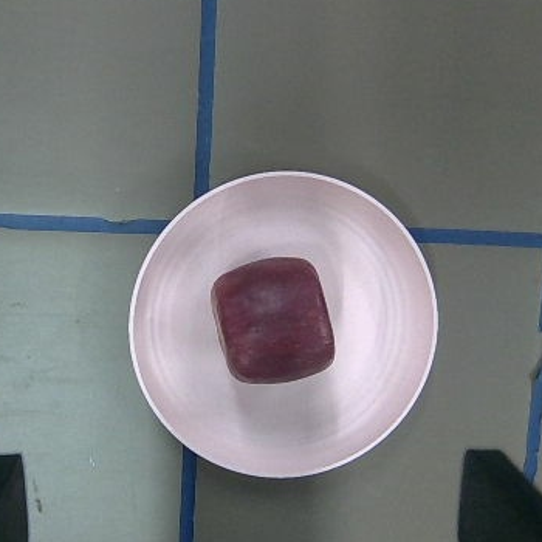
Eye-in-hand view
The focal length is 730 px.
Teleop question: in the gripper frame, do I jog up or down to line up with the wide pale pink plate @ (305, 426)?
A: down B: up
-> A
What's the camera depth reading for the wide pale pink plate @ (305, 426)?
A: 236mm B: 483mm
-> B
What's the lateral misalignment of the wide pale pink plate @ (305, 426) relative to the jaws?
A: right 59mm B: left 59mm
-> A
